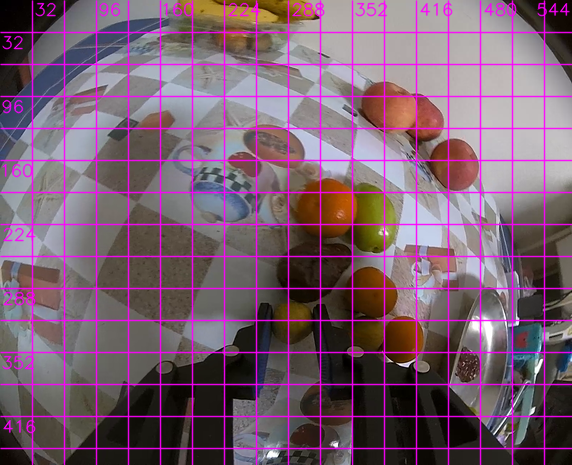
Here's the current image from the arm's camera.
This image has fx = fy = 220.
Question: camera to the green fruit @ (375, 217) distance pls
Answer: Around 13.8 cm

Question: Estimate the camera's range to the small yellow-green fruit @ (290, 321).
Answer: Around 10.8 cm

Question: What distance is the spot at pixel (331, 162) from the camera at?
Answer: Around 17.7 cm

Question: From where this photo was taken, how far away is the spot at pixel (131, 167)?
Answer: Around 12.1 cm

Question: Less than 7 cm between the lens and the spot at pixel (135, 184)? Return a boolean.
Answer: False

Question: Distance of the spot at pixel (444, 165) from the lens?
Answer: Around 22.5 cm

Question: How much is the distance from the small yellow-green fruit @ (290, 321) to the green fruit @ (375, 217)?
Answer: Around 8.7 cm

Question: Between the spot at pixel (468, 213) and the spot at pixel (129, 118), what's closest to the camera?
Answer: The spot at pixel (129, 118)

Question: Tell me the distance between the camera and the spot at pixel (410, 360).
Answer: Around 13.1 cm

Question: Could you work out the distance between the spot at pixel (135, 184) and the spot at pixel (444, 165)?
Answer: Around 34.1 cm

